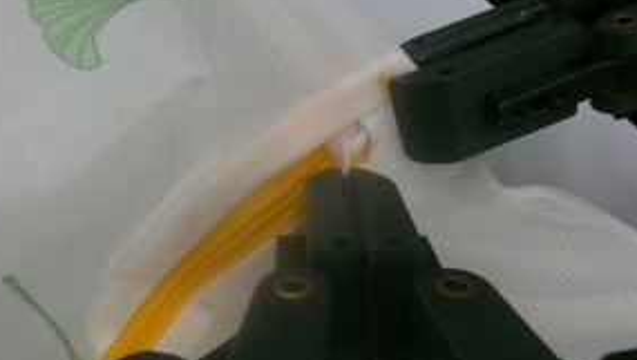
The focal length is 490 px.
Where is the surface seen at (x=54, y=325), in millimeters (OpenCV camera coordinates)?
(-67, 37, 120)

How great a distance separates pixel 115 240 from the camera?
0.142 metres

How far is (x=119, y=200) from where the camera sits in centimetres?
15.1

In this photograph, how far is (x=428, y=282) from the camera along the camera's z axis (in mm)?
72

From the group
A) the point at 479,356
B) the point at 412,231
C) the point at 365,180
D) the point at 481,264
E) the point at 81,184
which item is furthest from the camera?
the point at 81,184

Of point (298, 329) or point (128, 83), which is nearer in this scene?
point (298, 329)

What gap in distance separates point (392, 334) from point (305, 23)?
88 millimetres

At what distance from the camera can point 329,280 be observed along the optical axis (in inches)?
2.83

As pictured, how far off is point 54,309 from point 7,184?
42 millimetres

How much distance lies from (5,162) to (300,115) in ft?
0.315

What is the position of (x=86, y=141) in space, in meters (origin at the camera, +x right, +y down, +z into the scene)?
(-0.077, -0.013, 0.156)

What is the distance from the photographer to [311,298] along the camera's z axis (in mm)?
69

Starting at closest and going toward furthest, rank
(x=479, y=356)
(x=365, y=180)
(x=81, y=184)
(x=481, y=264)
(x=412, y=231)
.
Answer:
(x=479, y=356) → (x=412, y=231) → (x=365, y=180) → (x=481, y=264) → (x=81, y=184)

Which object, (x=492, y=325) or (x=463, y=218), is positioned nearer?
(x=492, y=325)

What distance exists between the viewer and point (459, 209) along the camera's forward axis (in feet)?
0.426

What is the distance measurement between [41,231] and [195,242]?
0.046 meters

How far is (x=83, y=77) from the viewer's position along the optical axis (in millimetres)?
163

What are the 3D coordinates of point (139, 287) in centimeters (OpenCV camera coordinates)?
(-4.9, 2.9, 13.0)

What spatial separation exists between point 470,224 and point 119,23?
13.4cm

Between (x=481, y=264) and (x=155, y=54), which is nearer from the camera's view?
(x=481, y=264)

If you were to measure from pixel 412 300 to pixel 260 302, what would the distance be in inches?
0.95

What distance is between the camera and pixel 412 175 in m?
0.125

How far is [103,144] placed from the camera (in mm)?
158
